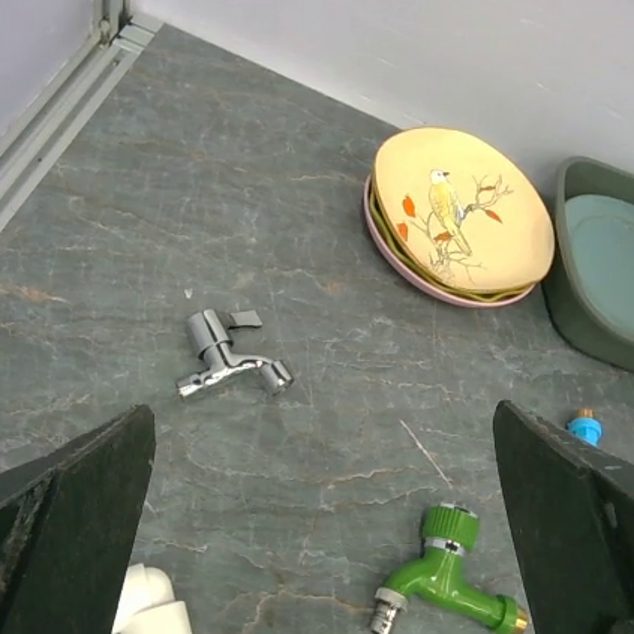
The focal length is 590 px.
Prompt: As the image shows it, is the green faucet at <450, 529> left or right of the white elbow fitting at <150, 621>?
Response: Right

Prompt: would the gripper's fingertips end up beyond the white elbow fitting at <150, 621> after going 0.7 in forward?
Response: Yep

